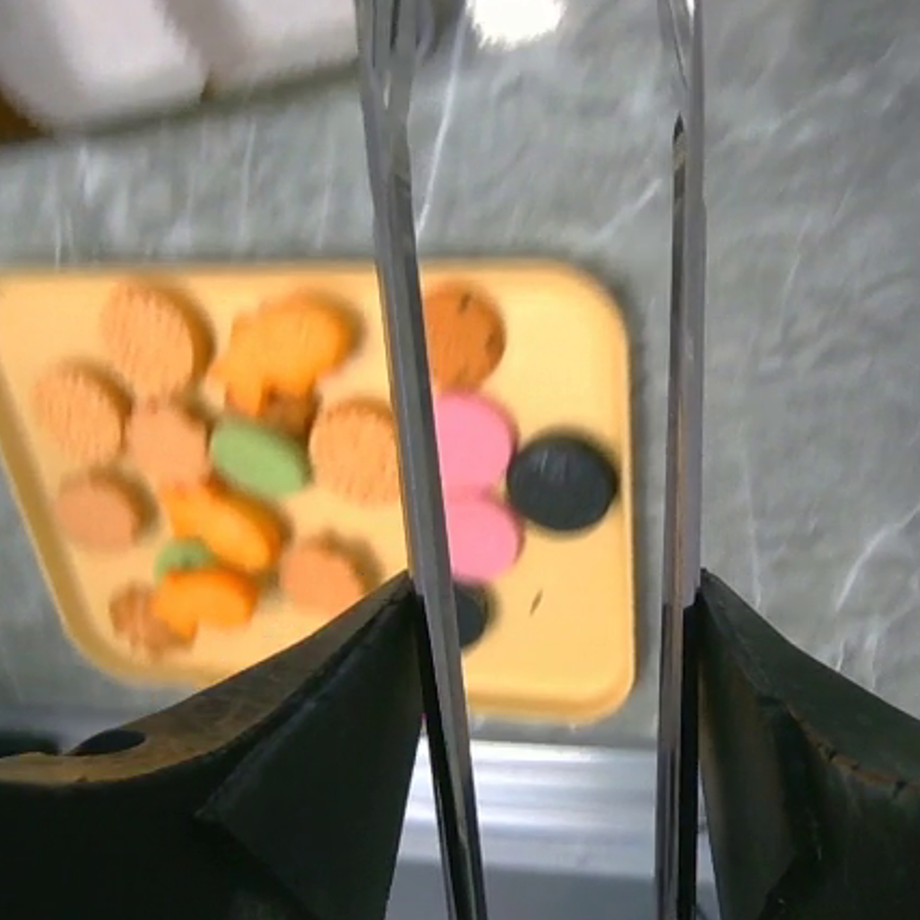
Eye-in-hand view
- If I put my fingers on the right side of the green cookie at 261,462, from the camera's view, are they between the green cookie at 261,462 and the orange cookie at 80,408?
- No.
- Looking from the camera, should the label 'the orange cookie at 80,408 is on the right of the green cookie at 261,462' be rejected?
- Yes.
